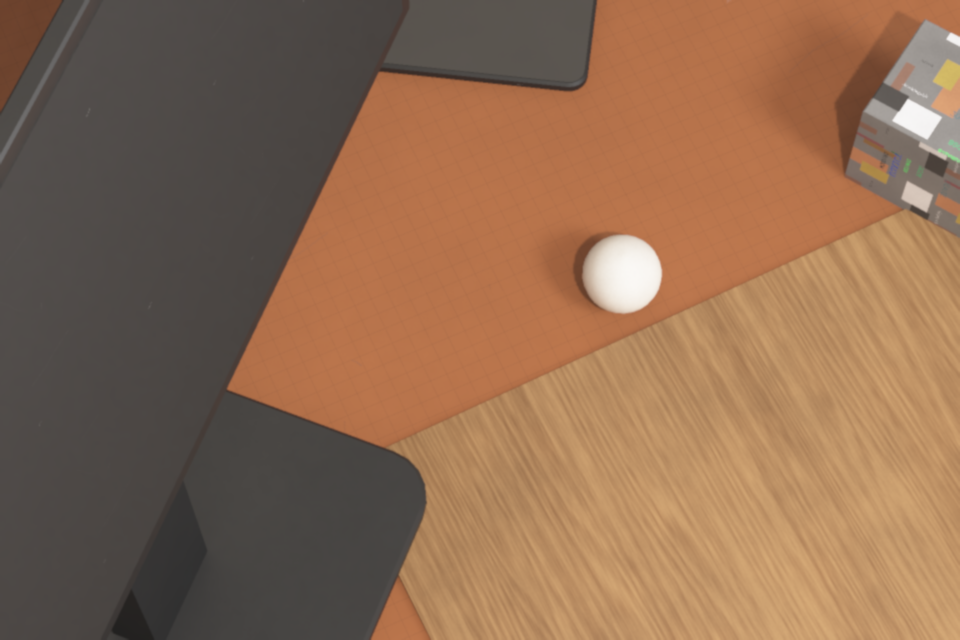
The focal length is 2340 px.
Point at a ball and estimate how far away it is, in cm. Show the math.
Position in the image: (621, 274)
Opposite edges: (583, 274), (660, 274)
Apparent span = 660 − 583 = 77 px
Actual span ≈ 3.9 cm
Depth = focal length × actual span / apparent span = 2340 × 3.9 / 77 = 118.5 cm
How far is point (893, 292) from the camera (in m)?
1.213
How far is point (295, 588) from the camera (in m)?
1.137
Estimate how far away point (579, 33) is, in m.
1.273
